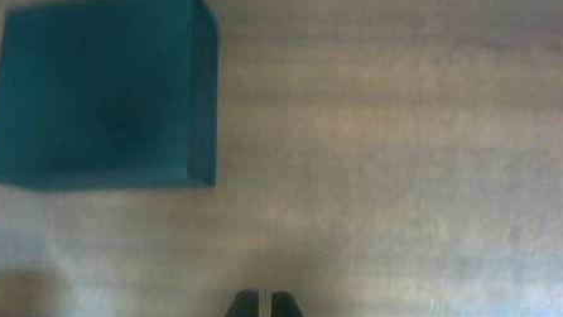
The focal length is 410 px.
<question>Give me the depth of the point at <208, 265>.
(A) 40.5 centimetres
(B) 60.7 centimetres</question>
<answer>A</answer>
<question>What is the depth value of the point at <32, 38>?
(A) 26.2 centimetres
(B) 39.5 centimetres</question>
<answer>B</answer>
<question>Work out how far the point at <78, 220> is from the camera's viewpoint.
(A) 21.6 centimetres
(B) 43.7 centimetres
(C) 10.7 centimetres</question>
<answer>B</answer>
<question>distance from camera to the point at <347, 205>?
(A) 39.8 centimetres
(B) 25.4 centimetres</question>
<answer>A</answer>
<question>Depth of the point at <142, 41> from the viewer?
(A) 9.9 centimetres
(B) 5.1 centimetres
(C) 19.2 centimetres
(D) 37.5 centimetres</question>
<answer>D</answer>
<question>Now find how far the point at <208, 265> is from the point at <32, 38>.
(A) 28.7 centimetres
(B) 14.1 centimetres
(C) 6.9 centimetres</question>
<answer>A</answer>
